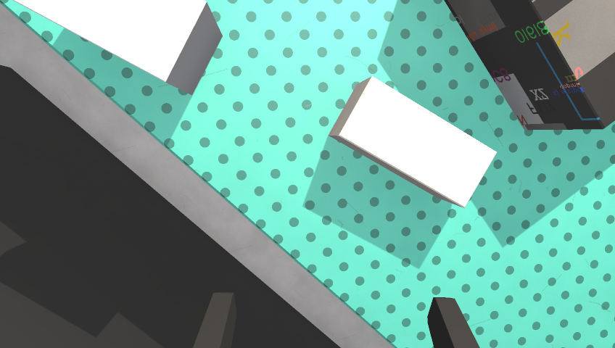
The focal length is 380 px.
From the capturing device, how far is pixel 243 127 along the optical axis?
0.880ft

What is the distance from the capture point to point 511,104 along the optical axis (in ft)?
0.924

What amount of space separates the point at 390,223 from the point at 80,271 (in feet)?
1.228

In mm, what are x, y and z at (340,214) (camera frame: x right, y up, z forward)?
(24, -30, 282)

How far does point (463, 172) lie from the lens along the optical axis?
244mm

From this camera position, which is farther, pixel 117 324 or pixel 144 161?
pixel 144 161

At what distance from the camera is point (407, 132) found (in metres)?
0.238

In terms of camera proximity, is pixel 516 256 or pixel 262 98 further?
pixel 516 256

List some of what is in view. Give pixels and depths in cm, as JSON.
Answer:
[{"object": "block", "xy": [143, 32], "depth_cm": 18.9}, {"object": "box", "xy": [412, 142], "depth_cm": 23.9}]

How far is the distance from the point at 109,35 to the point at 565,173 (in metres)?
0.323

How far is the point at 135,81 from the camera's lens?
0.258 metres

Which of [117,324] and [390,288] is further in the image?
[117,324]

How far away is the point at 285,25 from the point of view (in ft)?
0.865

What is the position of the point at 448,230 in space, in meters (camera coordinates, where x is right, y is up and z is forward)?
(0.107, -0.043, 0.292)

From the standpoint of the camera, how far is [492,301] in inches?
11.91

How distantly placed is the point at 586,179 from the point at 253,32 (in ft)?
0.907

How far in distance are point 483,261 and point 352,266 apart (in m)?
0.104

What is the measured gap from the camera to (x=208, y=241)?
0.861 meters
